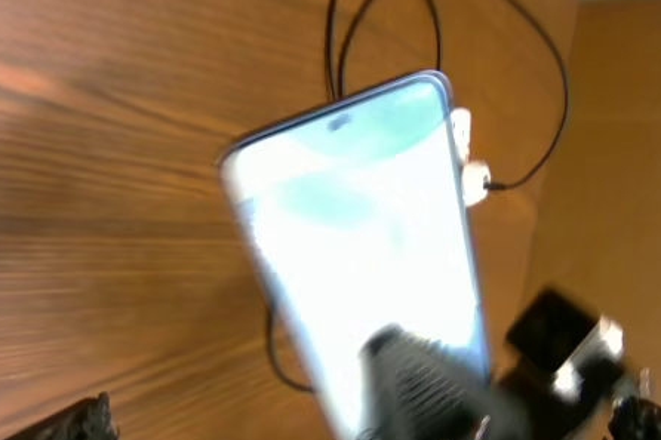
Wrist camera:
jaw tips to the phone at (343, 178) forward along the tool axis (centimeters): 8
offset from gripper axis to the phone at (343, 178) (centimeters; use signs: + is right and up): 0, 3
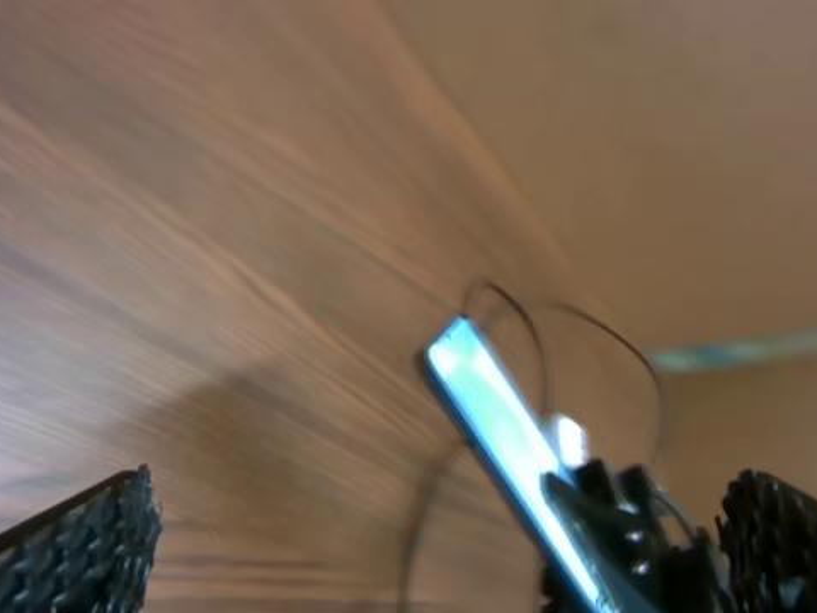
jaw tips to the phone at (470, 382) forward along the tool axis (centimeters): 14
